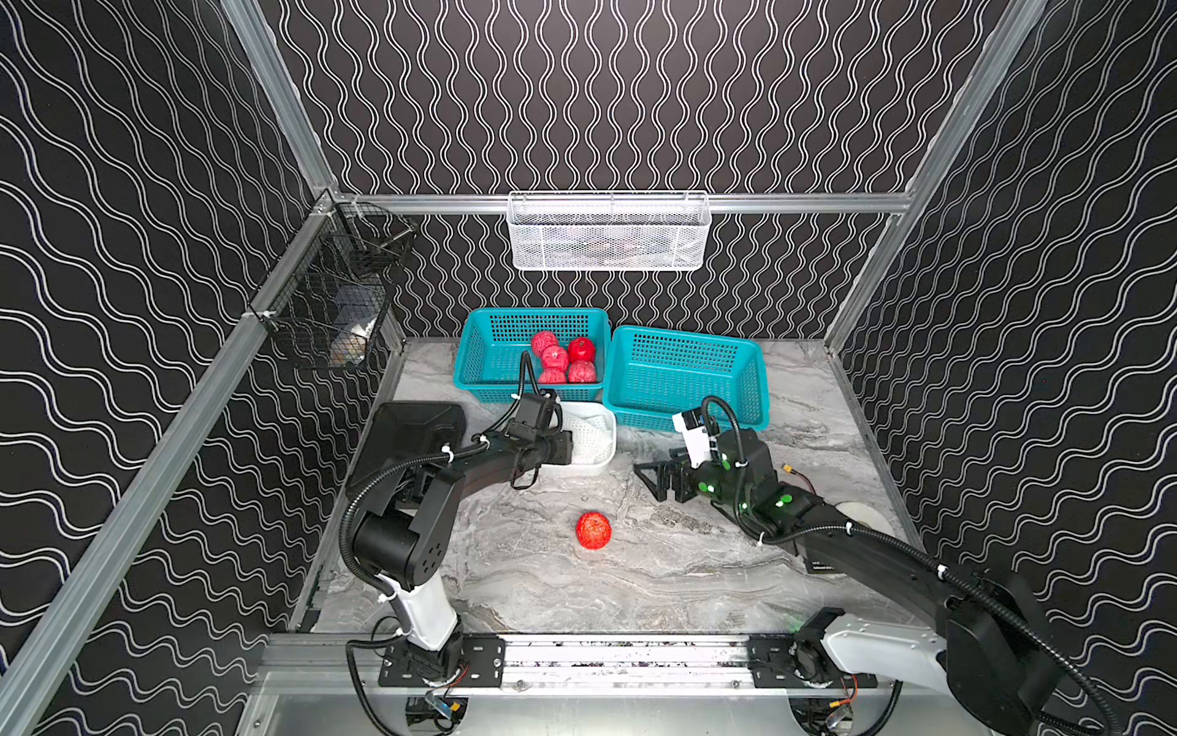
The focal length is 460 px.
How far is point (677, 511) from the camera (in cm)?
93.2
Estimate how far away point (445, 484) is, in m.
0.499
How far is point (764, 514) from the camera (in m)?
0.613
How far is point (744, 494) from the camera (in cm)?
63.3
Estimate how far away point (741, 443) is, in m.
0.607
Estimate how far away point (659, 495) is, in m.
0.731
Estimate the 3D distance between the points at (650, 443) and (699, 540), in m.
0.233
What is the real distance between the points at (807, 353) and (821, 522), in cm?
73.0
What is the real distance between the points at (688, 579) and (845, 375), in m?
0.736
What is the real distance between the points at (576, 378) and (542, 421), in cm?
30.3
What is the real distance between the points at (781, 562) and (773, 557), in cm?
1.6
